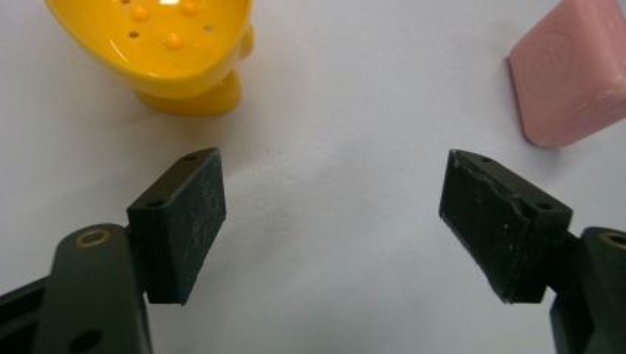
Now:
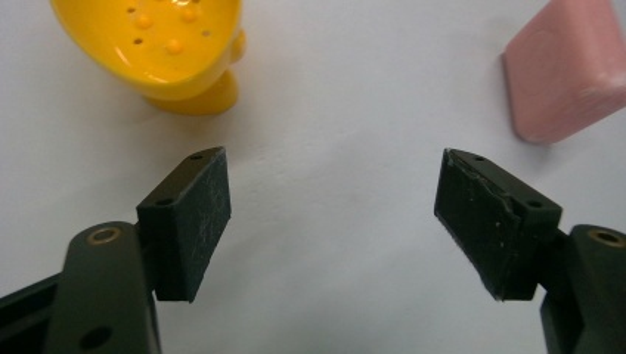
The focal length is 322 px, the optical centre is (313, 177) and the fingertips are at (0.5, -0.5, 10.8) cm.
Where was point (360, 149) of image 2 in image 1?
[370, 153]
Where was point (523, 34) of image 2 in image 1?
[530, 37]
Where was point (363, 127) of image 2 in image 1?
[372, 130]
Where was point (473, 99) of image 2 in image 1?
[480, 102]
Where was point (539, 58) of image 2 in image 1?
[549, 61]
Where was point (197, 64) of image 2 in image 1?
[198, 60]
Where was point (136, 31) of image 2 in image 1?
[132, 24]
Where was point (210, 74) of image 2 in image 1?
[215, 71]
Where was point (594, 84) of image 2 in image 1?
[610, 87]
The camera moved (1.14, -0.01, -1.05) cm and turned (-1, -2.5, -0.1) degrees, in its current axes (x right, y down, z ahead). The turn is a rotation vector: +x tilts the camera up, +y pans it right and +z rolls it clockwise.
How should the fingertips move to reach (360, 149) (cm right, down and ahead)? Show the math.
Same point in image 1: (370, 153)
Lens distortion: small
With the camera's turn undone = (370, 153) rotated by (1, 2.5, 0.1) degrees = (385, 147)
Disparity in x = 385 - 360 = 25 px
Pixels from centre = 385 - 313 = 72 px
Depth = (focal length × move right - pixels from centre × move ahead) / disparity = (322 × 1.14 - 72 × (-1.05)) / 25 = (367.08 - (-75.6)) / 25 = 442.68 / 25 = 17.7 cm
Right of the camera = (x - centre x) × depth / focal length = (360 - 313) × 17.7 / 322 = 2.6 cm
Down from the camera = (y - centre y) × depth / focal length = (149 - 177) × 17.7 / 322 = -1.5 cm
Offset = (right, down, depth) - fingertips = (2.6, -1.5, 17.7) - (0.5, -0.5, 10.8) = (2.1, -1.0, 6.9) cm
Is that point where the fingertips would close? no
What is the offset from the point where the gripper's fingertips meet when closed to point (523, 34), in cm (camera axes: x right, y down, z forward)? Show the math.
Same point in image 1: (530, 37)
Lens distortion: small
With the camera's turn undone = (530, 37) rotated by (1, 2.5, 0.1) degrees = (553, 26)
Disparity in x = 553 - 523 = 30 px
Pixels from centre = 553 - 313 = 240 px
Depth = (focal length × move right - pixels from centre × move ahead) / disparity = (322 × 1.14 - 240 × (-1.05)) / 30 = (367.08 - (-252)) / 30 = 619.08 / 30 = 20.6 cm
Right of the camera ≈ 13.6 cm
Down from the camera ≈ -9.3 cm
Offset = (right, down, depth) - fingertips = (13.6, -9.3, 20.6) - (0.5, -0.5, 10.8) = (13.1, -8.8, 9.8) cm
Is that point where the fingertips would close? no
